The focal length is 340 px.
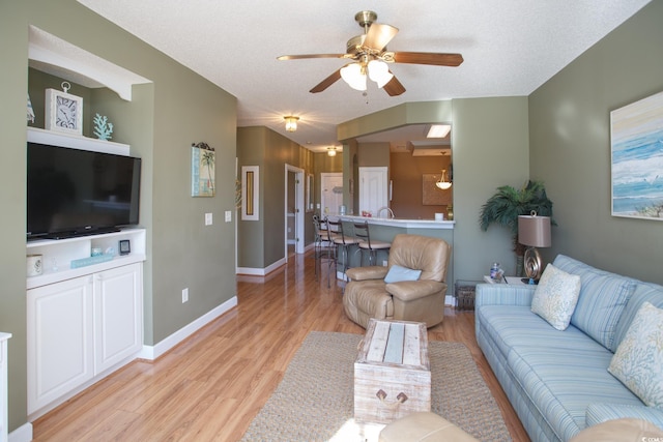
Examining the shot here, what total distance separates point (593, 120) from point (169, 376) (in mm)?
4017

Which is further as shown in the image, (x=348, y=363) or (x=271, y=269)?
(x=271, y=269)

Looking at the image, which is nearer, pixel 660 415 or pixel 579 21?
pixel 660 415

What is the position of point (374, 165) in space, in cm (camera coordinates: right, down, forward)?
(92, -119, 734)

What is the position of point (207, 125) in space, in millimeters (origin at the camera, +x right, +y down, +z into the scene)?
(-1334, -1027, 3711)

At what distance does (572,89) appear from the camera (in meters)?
3.22

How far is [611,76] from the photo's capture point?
2.66 meters

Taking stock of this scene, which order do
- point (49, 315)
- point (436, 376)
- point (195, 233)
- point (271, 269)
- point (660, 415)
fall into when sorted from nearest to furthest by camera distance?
point (660, 415) < point (49, 315) < point (436, 376) < point (195, 233) < point (271, 269)

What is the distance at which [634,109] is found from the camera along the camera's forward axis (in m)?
2.40

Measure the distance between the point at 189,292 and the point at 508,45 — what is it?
3.65 metres

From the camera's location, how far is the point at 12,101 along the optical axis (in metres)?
1.85

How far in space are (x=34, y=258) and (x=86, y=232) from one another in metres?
0.40

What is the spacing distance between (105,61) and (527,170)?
447 cm

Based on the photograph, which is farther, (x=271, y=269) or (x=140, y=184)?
(x=271, y=269)

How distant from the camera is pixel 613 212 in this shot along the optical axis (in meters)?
2.66

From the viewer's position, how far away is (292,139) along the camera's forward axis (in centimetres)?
738

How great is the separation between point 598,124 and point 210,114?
3.65m

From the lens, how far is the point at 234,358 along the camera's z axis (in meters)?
2.91

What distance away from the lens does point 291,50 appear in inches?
116

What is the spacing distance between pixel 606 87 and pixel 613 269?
56.8 inches

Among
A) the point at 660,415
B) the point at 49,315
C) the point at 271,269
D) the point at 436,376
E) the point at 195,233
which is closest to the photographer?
the point at 660,415

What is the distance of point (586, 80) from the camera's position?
9.78ft

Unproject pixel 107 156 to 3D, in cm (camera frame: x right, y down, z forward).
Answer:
(-168, -48, 257)
